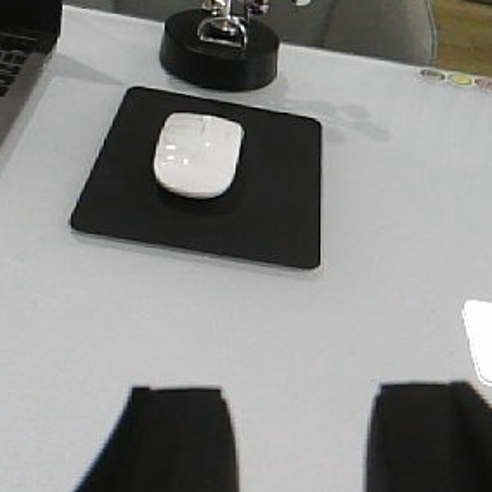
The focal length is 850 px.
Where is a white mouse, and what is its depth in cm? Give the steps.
Position in the image: (196, 146)
Opposite edges: (156, 146), (236, 164)
Apparent size = sqrt((236 - 156)^2 + (164 - 146)^2) = 82 px
Actual size: about 5.7 cm
Distance from the camera = focal length * actual size / apparent size = 850 * 5.7 / 82 = 59.1 cm
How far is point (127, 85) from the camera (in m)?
0.714
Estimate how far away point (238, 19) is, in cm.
73.7
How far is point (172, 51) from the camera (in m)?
0.735
